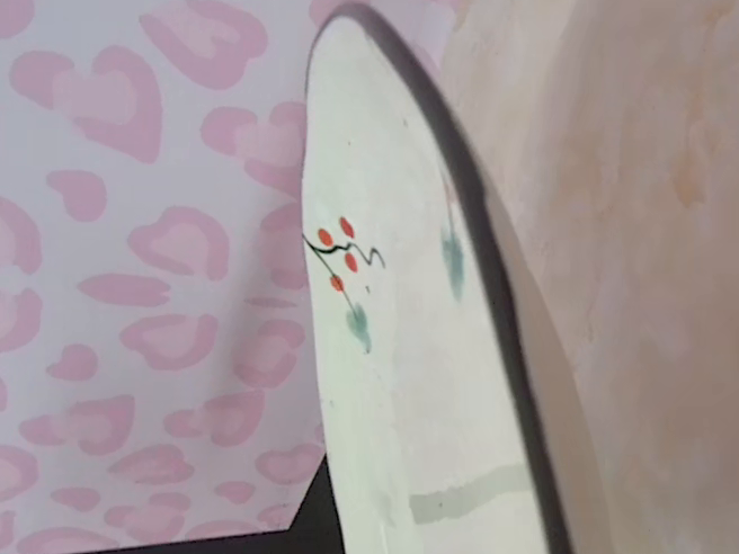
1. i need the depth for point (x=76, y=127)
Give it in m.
Estimated at 0.531 meters.
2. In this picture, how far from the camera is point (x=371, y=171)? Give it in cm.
I'd estimate 15.0 centimeters.
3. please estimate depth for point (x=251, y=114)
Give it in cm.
About 53.7 centimeters from the camera.
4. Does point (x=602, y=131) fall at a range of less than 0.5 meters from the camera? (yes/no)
Yes
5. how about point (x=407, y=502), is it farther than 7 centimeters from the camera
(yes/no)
Yes
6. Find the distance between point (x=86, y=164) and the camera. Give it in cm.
I'd estimate 54.7 centimeters.
